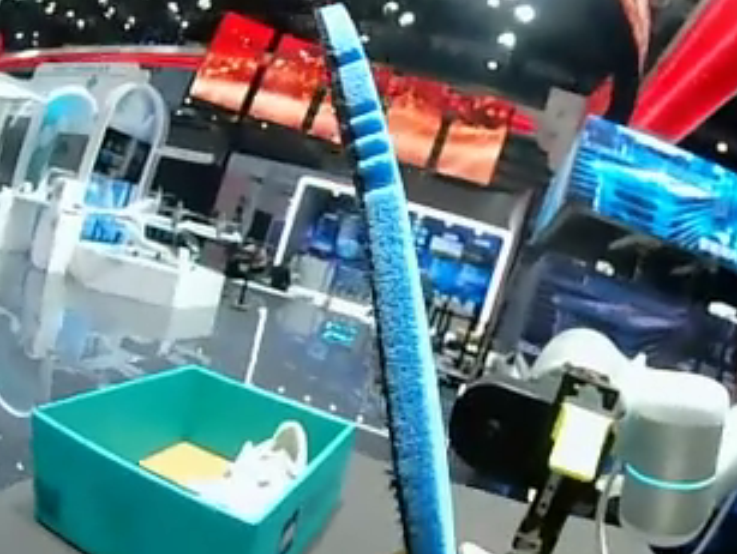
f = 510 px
(1) What's the camera depth reading for the surface at column 128, row 49? Round it.
Solution: 6.7 meters
(2) What is the depth value of the surface at column 54, row 296? Round it.
Solution: 4.1 meters
(3) Tell me how far into the scene the surface at column 718, row 437 sits, measured from the camera. Round it.
Solution: 0.3 meters
(4) What is the Euclidean distance between the surface at column 718, row 437 and the surface at column 128, row 49? Round it.
Solution: 8.5 meters
(5) I want the depth gap: how far behind the surface at column 718, row 207 is the surface at column 133, row 154? Round it.
Solution: 3.1 meters
(6) How far into the scene is the surface at column 171, row 531, counting from the camera? Round it.
Solution: 0.4 meters
(7) Estimate depth: the surface at column 414, row 73. Round it.
Solution: 6.4 meters
